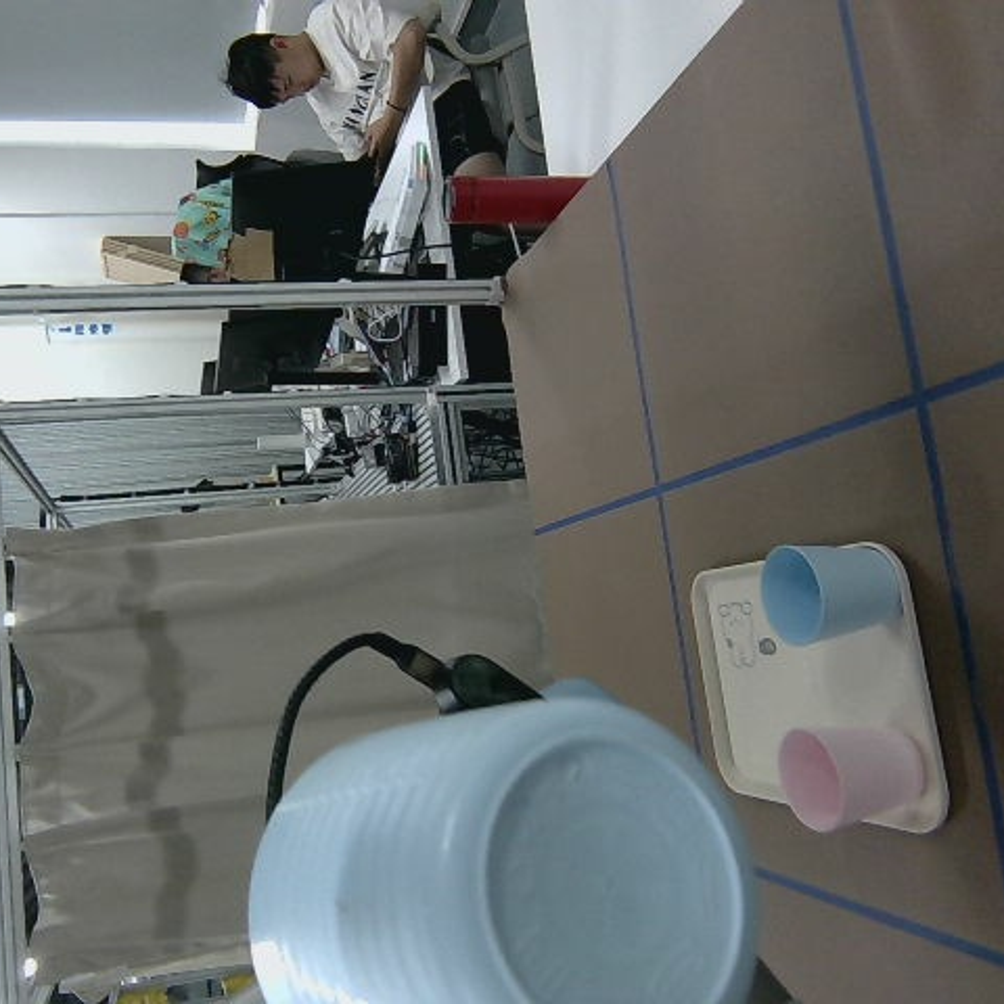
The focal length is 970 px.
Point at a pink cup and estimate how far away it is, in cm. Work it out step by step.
Pixel: (846, 774)
Opposite edges: (851, 728), (851, 823)
Size in the image = 823 - 728 = 95 px
Real size ≈ 6.8 cm
Depth = focal length * real size / size in the image = 970 * 6.8 / 95 = 69.4 cm
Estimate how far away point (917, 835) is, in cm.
74.6
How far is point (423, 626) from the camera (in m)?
2.014
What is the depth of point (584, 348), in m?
1.255
